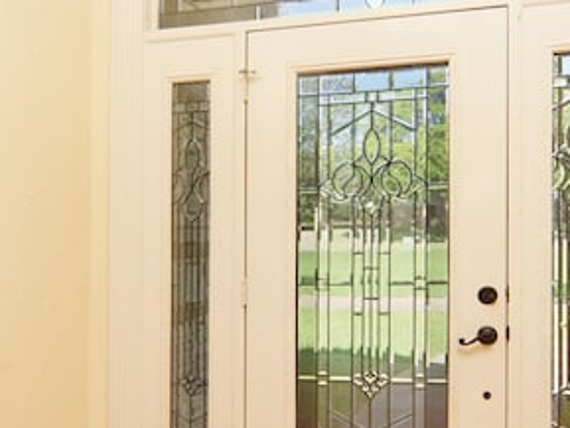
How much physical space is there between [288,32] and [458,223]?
3.44ft

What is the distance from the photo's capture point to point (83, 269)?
2.69 meters

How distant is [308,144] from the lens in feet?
8.44

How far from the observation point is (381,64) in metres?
2.48

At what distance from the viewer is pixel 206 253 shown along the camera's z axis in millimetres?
2657

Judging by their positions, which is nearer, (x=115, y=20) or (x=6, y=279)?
(x=6, y=279)

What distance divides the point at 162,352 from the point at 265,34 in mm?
1413

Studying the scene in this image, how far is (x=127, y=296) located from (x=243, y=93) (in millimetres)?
1001

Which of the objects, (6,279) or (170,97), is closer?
(6,279)

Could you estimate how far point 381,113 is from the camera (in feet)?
8.19

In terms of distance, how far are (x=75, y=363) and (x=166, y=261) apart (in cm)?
57

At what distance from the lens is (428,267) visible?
8.00 ft

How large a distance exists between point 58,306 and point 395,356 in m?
1.38

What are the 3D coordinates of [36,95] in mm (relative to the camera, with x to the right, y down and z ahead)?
(-952, -453, 2411)

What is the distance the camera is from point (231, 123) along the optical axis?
8.62ft

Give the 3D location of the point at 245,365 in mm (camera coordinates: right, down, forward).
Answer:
(-162, 633, 2577)

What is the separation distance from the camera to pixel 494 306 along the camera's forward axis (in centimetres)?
235

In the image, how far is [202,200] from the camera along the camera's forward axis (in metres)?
2.67

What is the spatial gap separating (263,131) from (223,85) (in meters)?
0.26

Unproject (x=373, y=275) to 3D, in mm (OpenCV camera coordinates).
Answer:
(361, 249, 2496)
